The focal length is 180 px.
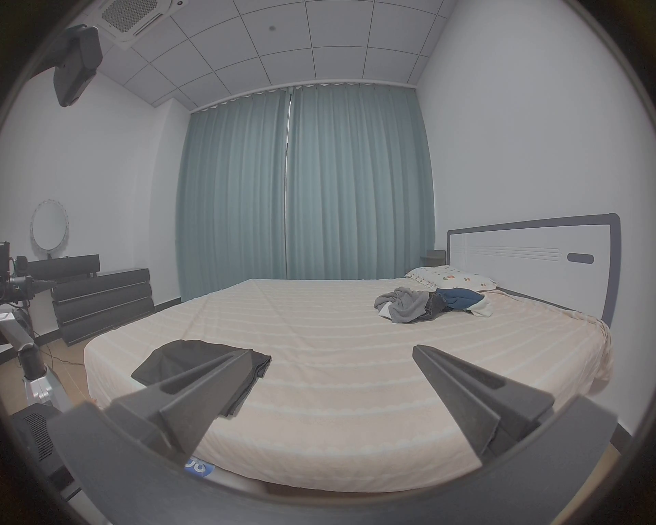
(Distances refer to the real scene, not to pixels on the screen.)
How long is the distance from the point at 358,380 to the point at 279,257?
1728 millimetres

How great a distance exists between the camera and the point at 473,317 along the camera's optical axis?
2.012 feet

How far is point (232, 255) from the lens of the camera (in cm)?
197.6

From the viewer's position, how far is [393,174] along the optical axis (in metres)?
1.80

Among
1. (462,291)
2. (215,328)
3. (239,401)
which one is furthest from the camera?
(462,291)

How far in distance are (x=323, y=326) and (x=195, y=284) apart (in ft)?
7.38

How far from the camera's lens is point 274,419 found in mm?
248

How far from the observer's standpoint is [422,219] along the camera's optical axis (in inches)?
72.49

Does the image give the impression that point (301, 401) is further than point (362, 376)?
No

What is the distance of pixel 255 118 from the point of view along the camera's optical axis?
1.80m

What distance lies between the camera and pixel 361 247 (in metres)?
1.90

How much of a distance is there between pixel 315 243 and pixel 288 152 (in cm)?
112.4

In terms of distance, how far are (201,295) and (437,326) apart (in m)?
2.57

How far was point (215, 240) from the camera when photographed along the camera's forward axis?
77.63 inches

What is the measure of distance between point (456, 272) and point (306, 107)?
2.44m

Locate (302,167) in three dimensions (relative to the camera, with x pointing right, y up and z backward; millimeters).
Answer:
(-284, 1070, -1840)

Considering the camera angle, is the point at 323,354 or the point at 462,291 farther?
the point at 462,291

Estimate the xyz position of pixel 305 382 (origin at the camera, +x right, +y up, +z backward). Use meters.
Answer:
(-0.051, -0.271, -0.357)

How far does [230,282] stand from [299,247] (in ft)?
3.21

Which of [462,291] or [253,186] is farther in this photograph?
[253,186]

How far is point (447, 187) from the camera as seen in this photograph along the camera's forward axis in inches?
59.83

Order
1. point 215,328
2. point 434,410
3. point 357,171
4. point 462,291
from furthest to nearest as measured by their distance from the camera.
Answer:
point 357,171, point 462,291, point 215,328, point 434,410

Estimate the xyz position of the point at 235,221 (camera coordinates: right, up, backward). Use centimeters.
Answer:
(-109.7, 49.5, -193.7)
